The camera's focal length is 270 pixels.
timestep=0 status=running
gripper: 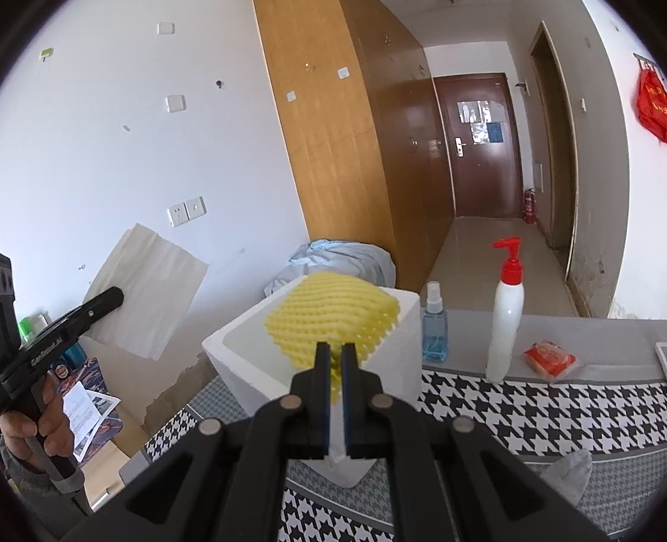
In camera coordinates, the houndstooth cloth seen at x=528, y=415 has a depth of 22.7cm.
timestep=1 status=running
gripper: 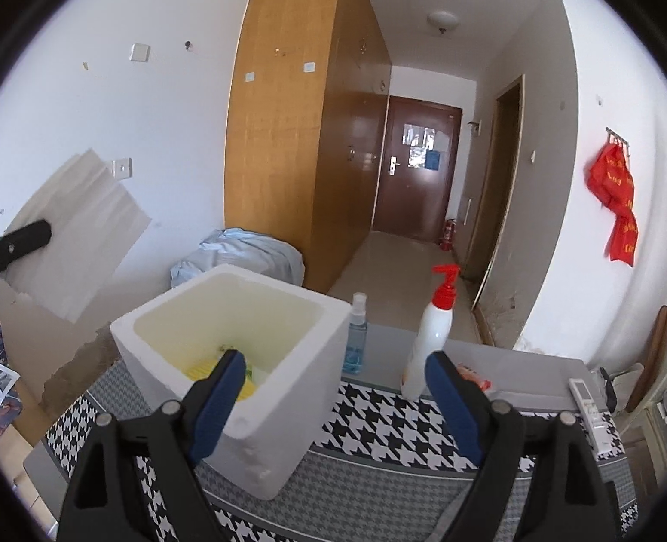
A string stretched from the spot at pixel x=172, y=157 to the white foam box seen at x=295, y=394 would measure 127.8cm.
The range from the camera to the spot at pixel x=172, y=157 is 99.7cm.
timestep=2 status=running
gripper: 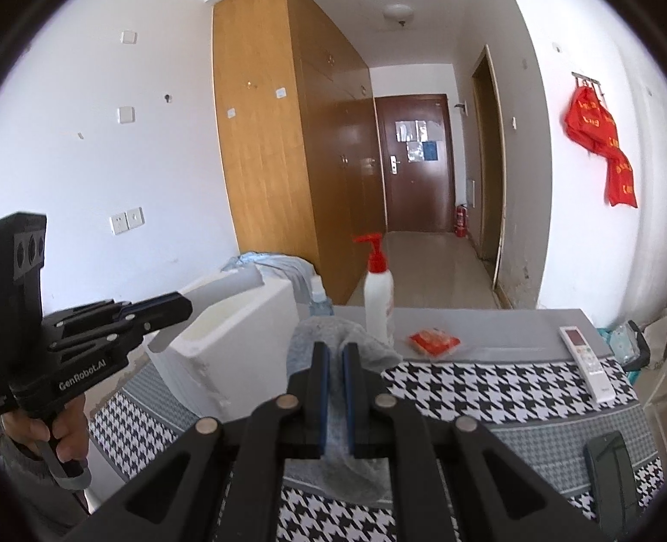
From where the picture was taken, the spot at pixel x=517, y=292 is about 142.0cm away.
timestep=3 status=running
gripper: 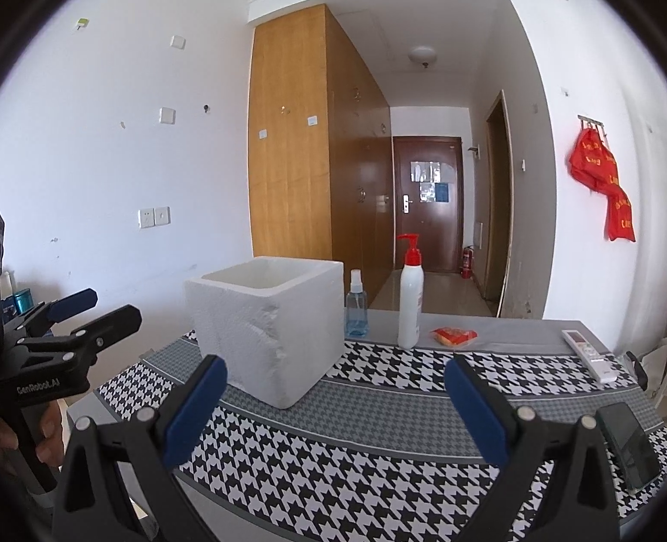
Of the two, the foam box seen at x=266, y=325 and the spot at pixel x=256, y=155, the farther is the spot at pixel x=256, y=155.
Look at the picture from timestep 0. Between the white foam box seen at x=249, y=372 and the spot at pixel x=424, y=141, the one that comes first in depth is the white foam box seen at x=249, y=372.
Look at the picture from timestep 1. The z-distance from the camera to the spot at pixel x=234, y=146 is 133.4cm.
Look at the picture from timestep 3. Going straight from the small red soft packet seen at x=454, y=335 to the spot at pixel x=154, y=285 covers 124.3cm.
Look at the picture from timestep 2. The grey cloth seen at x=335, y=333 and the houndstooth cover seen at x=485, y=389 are 30.2cm apart.
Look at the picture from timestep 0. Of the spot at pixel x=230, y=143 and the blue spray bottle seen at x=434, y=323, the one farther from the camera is the spot at pixel x=230, y=143.
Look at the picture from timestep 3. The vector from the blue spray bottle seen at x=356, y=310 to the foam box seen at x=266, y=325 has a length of 25.0cm.
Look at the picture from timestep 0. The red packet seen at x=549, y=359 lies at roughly 26.5cm from the camera.
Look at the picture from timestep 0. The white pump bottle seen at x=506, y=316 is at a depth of 25.5cm.
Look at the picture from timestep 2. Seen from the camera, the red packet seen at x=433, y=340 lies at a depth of 39.6cm.
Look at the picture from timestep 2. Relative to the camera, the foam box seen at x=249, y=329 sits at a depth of 27.4cm.
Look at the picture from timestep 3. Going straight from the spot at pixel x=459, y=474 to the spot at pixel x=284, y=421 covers 21.4cm.
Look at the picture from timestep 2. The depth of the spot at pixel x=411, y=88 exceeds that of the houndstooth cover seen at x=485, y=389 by 262.2cm.
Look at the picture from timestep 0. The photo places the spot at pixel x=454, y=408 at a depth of 28.2cm.
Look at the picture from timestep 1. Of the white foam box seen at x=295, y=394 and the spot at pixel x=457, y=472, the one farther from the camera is the spot at pixel x=457, y=472.
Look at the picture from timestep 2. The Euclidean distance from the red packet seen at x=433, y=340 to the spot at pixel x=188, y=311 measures 36.2cm.
